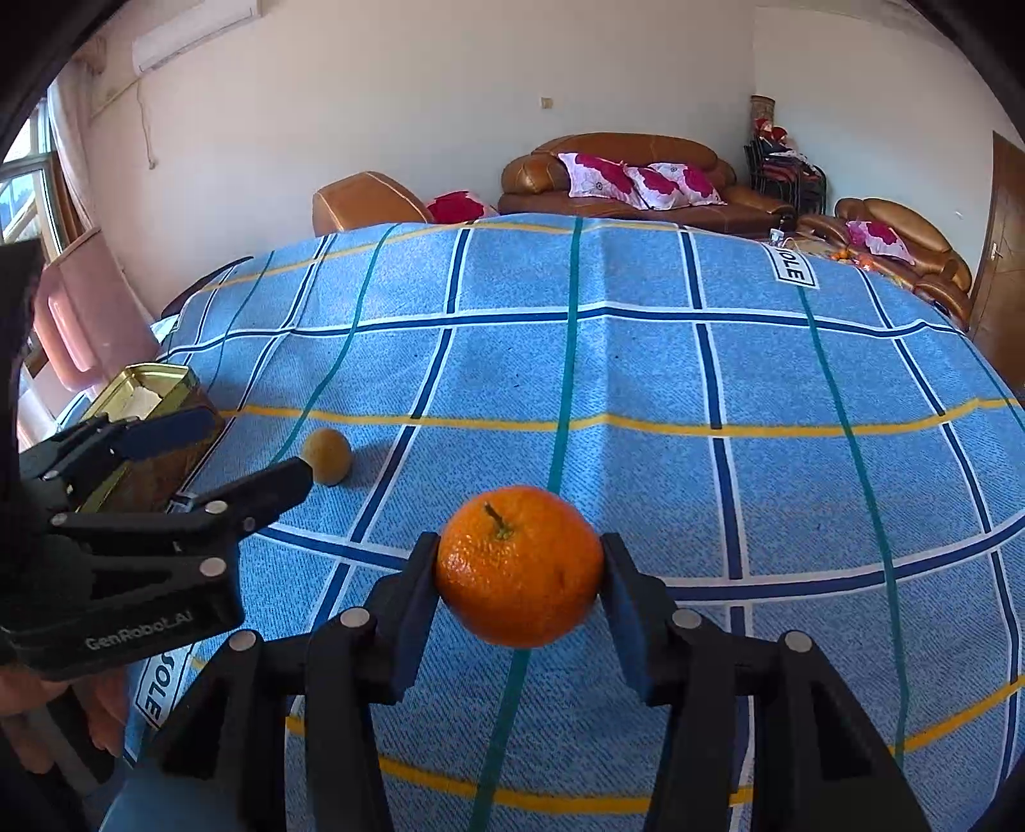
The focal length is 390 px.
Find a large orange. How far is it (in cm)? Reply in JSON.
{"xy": [517, 573], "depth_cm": 9.0}
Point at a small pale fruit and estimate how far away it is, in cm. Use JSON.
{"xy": [325, 448], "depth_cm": 17.3}
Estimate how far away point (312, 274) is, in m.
0.293
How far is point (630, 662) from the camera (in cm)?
7.2
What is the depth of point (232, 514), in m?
0.096
